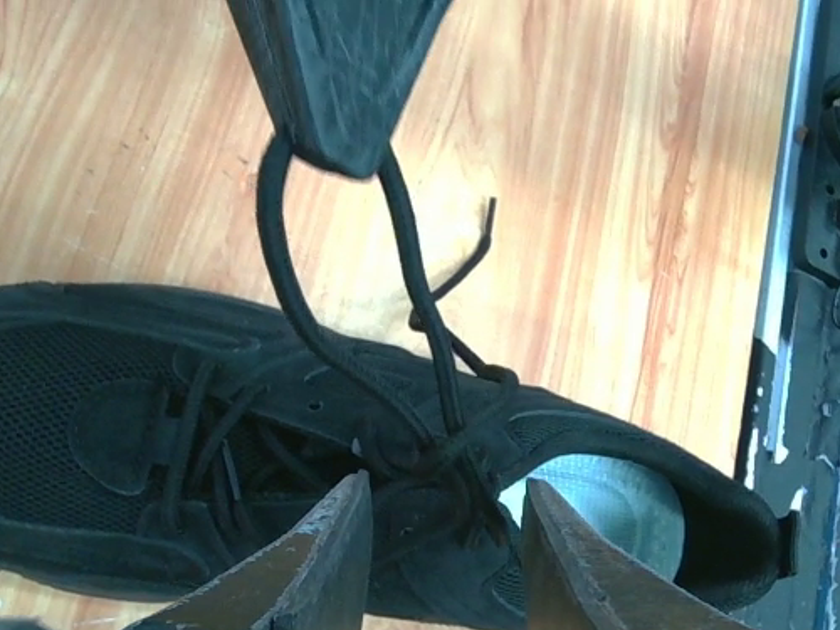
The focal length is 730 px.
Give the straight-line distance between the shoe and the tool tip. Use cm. 9.6 centimeters
